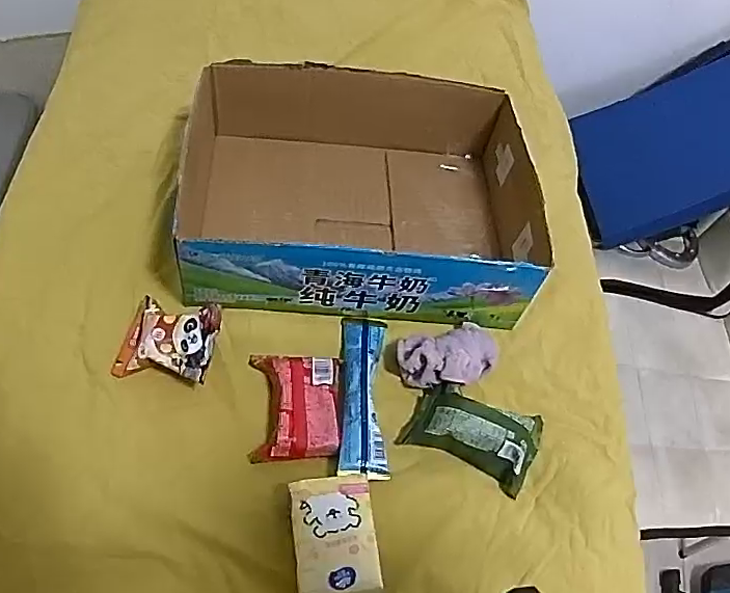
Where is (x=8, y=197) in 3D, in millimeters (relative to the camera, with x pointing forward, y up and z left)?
(614, 121, 379)

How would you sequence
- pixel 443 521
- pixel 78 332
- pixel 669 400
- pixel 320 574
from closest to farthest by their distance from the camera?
1. pixel 320 574
2. pixel 443 521
3. pixel 78 332
4. pixel 669 400

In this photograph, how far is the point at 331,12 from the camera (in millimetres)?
844

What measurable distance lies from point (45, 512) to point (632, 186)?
1028mm

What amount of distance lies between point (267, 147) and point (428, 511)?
0.420 m

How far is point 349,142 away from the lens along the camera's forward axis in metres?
0.705

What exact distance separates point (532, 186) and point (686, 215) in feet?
1.848

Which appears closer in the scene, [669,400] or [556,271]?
[556,271]

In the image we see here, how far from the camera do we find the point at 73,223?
60.0cm

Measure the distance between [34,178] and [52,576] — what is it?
0.437m

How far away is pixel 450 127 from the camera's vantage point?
69.1 centimetres

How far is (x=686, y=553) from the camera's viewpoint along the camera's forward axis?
1.210 m

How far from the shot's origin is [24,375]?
1.639 feet

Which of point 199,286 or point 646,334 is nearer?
point 199,286

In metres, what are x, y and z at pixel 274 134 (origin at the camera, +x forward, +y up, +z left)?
(0.692, 0.182, 0.094)

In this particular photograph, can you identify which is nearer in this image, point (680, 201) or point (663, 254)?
point (680, 201)

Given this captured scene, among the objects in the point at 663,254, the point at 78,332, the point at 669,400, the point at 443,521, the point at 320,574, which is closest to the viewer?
the point at 320,574

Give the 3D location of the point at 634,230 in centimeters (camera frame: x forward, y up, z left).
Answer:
(103.4, 12.7, -47.0)

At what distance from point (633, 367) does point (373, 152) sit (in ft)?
1.841

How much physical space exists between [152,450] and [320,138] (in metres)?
0.391

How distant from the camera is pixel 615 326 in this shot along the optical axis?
39.50 inches

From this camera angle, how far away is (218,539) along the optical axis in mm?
448

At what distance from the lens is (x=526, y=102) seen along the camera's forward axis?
806 mm
